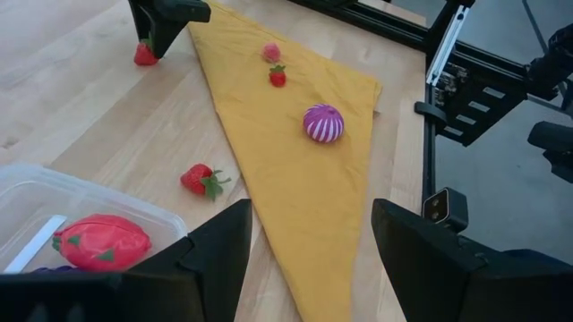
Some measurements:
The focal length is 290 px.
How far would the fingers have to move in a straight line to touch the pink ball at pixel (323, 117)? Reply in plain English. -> The Euclidean distance from the gripper fingertips to the pink ball at pixel (323, 117) is 281 millimeters.
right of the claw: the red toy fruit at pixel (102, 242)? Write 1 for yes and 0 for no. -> 0
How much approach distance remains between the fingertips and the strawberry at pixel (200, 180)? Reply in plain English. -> For the fingertips to be even with the strawberry at pixel (200, 180), the arm must advance 184 millimeters.
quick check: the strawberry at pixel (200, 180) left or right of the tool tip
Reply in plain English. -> To grasp the strawberry at pixel (200, 180), the jaws have to slide left.
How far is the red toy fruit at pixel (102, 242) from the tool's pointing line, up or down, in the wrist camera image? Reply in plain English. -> According to the wrist camera, the red toy fruit at pixel (102, 242) sits relative to the claw's center line at 83 millimeters down.
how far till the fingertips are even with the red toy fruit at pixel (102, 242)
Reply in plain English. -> Looking down the gripper's axis, the fingertips are behind the red toy fruit at pixel (102, 242) by 97 millimeters.
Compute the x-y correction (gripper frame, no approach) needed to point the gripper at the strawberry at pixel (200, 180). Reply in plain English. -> The in-plane displacement from the gripper axis to the strawberry at pixel (200, 180) amounts to 104 millimeters left and 66 millimeters down.
